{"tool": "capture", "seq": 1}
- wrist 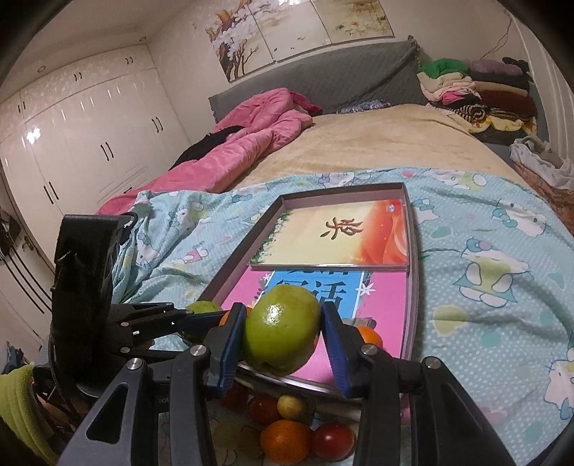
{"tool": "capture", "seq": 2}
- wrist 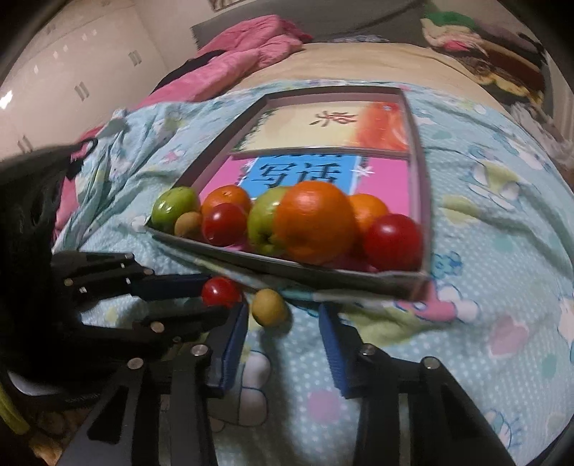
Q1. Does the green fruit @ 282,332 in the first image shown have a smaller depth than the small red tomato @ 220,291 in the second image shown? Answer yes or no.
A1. yes

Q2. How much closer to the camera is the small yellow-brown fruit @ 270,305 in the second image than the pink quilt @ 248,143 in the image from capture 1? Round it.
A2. 27 inches

